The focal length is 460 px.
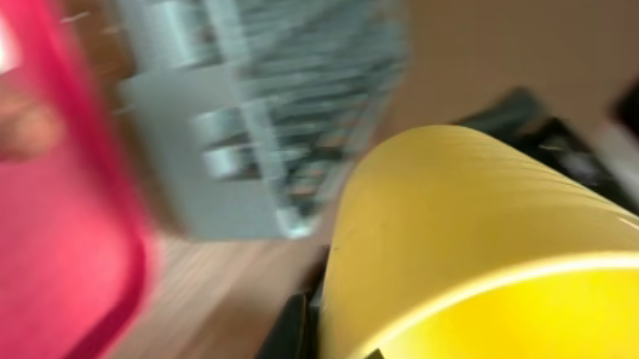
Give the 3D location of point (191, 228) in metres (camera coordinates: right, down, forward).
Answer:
(-0.113, 0.043, 0.415)

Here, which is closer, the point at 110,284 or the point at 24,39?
the point at 24,39

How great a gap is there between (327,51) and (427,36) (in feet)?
1.106

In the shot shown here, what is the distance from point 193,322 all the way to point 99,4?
276mm

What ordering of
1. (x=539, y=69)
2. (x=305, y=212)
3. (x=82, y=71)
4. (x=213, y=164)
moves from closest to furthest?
1. (x=82, y=71)
2. (x=213, y=164)
3. (x=305, y=212)
4. (x=539, y=69)

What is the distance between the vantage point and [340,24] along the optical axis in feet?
2.053

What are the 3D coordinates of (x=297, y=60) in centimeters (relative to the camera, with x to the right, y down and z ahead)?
(-2.6, -14.1, 54.3)

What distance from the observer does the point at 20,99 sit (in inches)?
9.44

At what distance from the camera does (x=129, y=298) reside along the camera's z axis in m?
0.346

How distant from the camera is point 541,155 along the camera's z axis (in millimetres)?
264

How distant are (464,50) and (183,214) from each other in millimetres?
635

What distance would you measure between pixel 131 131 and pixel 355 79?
35.0cm

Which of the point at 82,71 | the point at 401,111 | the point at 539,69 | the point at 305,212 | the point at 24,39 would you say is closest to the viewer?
the point at 24,39

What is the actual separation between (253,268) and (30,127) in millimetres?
306

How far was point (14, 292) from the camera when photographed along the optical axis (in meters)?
0.275

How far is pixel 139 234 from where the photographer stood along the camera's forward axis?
348mm

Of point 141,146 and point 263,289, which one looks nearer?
point 141,146

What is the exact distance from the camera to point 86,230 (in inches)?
12.53

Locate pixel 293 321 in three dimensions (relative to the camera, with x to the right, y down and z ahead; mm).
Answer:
(-4, 24, 80)

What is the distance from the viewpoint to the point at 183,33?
32.0 centimetres

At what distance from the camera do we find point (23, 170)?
0.278m

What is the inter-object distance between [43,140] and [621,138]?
0.999 ft

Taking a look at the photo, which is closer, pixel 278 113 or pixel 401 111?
pixel 278 113
